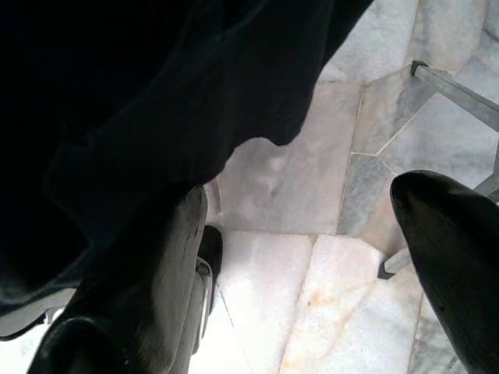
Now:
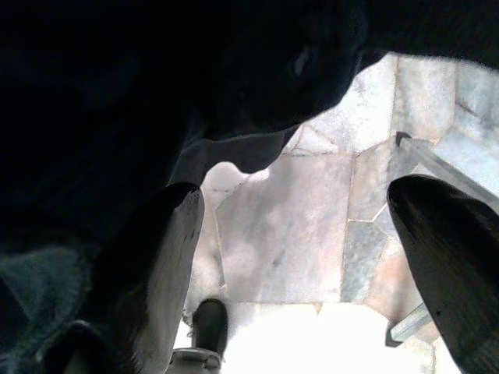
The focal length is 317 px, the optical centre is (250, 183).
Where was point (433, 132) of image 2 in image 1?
[453, 62]
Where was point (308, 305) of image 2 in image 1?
[303, 235]
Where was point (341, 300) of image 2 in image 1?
[336, 232]
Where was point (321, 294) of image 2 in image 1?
[317, 226]
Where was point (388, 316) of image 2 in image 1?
[383, 250]
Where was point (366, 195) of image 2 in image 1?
[372, 128]
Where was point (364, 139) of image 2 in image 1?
[376, 67]
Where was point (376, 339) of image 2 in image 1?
[369, 271]
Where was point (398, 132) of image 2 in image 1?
[414, 61]
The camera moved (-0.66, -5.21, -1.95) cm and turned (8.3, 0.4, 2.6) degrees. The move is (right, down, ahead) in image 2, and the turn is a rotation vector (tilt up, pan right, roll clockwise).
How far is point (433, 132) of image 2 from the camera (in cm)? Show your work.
Match in image 1: (453, 62)
Lens distortion: small
With the camera's turn undone = (453, 62) rotated by (-8.3, -0.4, -2.6) degrees = (437, 104)
Disparity in y = 104 − 132 = -28 px
Pixels from centre = 104 − 183 = -79 px
Depth = (focal length × move down − pixels from centre × move ahead) ÷ disparity = (317 × (-5.21) − (-79) × (-1.95)) ÷ (-28) = (-1651.57 − 154.05) ÷ (-28) = -1805.62 ÷ (-28) = 64.5 cm
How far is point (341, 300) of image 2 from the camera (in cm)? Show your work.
Match in image 1: (336, 232)
Lens distortion: small
With the camera's turn undone = (336, 232) rotated by (-8.3, -0.4, -2.6) degrees = (340, 276)
Disparity in y = 276 − 300 = -24 px
Pixels from centre = 276 − 183 = 93 px
Depth = (focal length × move down − pixels from centre × move ahead) ÷ disparity = (317 × (-5.21) − 93 × (-1.95)) ÷ (-24) = (-1651.57 − (-181.35)) ÷ (-24) = -1470.22 ÷ (-24) = 61.3 cm
